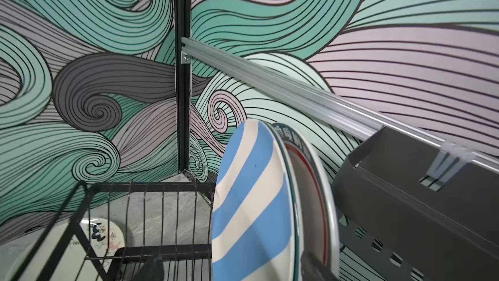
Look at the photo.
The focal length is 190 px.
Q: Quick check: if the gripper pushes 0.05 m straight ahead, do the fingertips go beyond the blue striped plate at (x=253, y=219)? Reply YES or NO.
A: NO
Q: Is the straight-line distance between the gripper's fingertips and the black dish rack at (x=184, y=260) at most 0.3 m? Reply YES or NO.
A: NO
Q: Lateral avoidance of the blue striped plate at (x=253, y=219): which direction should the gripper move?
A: left
